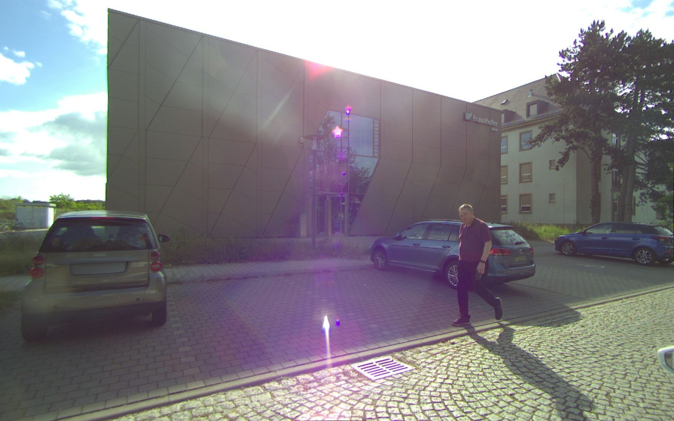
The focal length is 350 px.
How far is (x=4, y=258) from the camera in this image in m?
8.06

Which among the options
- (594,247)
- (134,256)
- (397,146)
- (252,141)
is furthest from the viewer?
(397,146)

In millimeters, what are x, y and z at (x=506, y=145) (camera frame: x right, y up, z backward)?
(19920, 7737, -41219)

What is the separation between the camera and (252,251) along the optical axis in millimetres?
11035

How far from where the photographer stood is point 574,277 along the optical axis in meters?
9.22

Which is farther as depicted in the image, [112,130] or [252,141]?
[252,141]

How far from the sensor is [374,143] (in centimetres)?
2250

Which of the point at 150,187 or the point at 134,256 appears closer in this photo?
the point at 134,256

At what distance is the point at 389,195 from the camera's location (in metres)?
23.2

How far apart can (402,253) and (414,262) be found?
47cm

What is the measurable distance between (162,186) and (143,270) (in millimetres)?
13081

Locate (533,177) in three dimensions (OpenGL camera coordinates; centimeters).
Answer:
(2153, 377, -3843)

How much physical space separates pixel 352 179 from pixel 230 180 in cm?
3001

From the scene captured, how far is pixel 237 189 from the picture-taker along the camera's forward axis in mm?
18037

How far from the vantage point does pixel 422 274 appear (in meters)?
9.07

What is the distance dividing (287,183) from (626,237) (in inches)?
601

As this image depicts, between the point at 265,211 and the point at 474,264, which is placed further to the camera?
the point at 265,211

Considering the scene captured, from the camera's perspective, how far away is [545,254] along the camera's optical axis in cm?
1412

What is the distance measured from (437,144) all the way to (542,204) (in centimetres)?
1957

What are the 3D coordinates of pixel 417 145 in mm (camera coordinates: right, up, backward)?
(5481, 4586, -24299)

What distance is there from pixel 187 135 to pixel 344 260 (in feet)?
35.7

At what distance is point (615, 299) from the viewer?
277 inches

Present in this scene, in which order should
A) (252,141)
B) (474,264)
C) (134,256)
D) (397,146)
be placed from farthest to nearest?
(397,146)
(252,141)
(474,264)
(134,256)
